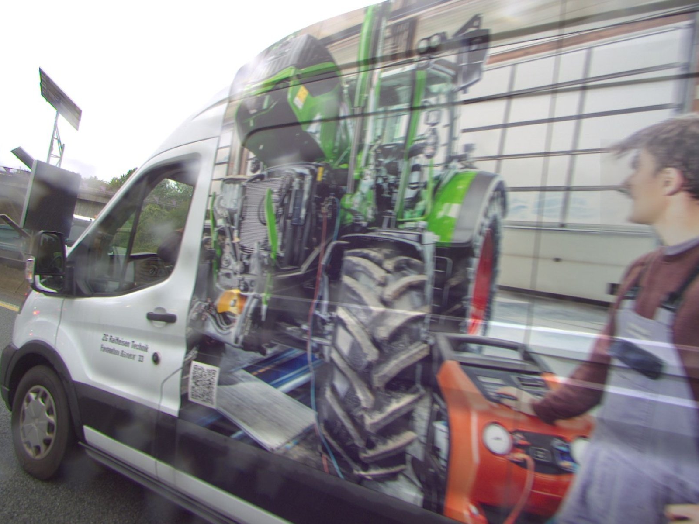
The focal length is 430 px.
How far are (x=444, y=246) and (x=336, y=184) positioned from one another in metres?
0.60

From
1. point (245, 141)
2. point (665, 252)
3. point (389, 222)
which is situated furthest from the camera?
point (245, 141)

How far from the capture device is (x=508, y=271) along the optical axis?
48.8 inches

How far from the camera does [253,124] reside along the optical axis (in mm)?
2078

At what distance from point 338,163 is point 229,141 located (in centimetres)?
67

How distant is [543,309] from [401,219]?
50 centimetres

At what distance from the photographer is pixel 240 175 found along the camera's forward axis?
206 cm

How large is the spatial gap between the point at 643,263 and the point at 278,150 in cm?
141

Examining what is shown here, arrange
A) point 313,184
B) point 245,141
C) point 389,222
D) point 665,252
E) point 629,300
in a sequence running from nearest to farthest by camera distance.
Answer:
point 665,252
point 629,300
point 389,222
point 313,184
point 245,141

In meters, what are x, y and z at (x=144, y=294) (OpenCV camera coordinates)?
(-1.26, 0.19, 2.58)

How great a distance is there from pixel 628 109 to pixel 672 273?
1.38 ft

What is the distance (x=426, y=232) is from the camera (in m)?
1.36

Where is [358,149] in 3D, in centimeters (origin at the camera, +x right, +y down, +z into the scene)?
(3, -40, 160)

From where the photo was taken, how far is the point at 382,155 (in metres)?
1.60

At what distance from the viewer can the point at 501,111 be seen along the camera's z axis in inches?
52.1

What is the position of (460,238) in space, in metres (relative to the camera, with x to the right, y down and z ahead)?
(0.33, -0.07, 1.31)

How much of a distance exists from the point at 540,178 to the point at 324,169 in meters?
0.79

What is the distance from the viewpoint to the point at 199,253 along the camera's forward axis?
2116 millimetres

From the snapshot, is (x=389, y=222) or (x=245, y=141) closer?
(x=389, y=222)

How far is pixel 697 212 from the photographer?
108 cm

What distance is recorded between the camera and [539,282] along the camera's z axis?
1168 millimetres

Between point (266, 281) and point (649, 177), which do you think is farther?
point (266, 281)
